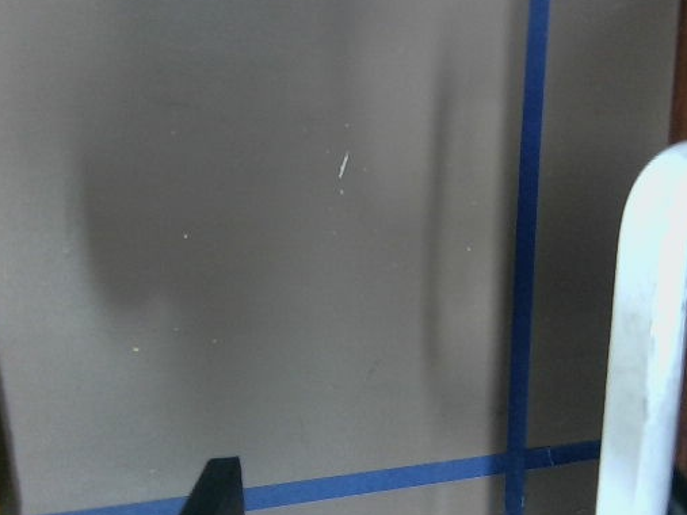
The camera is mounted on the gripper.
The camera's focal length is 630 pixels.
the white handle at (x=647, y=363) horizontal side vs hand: Right
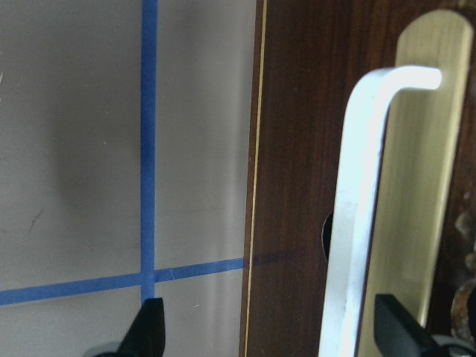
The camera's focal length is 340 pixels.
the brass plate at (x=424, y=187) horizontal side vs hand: Right
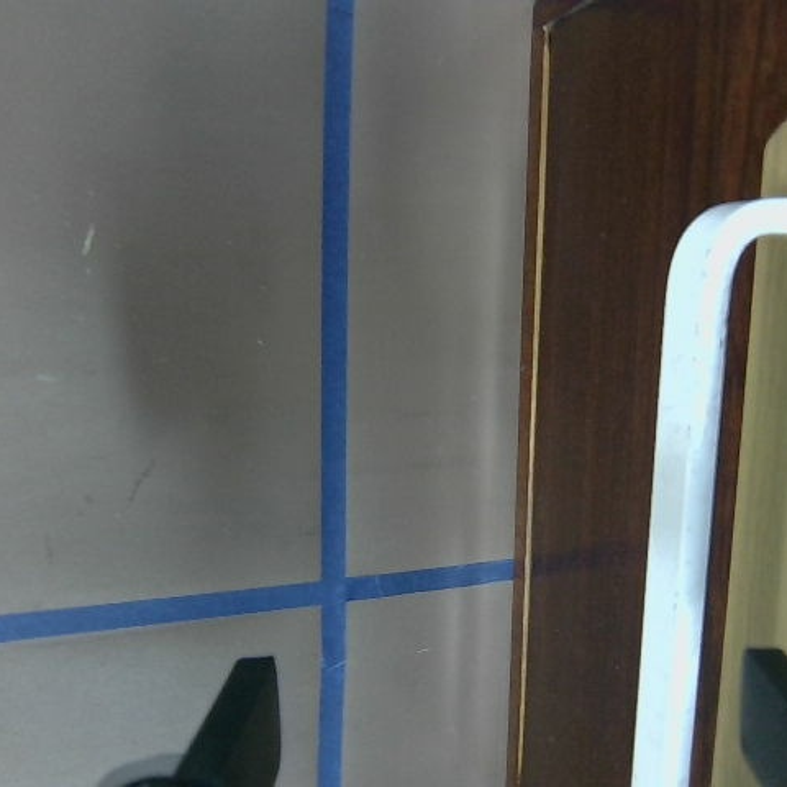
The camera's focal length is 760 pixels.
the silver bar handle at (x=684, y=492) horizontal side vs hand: Right
